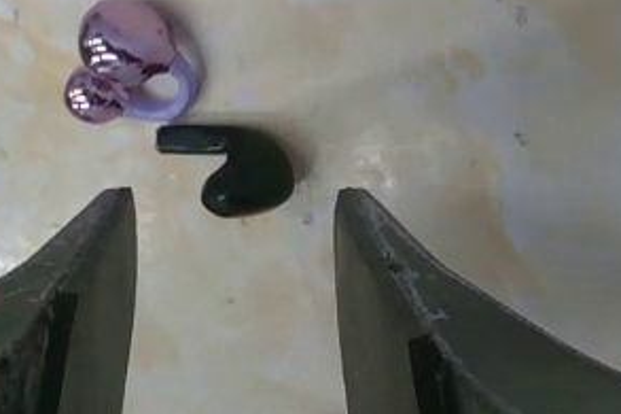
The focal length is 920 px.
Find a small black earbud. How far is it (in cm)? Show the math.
Location: (249, 187)
Edge pixels: (225, 126), (225, 217)
Apparent size = 217 − 126 = 91 px
Real size ≈ 1.8 cm
Distance = focal length × real size / apparent size = 920 × 1.8 / 91 = 18.2 cm
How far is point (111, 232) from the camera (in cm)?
12.2
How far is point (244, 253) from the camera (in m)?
0.196
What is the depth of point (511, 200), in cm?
16.5
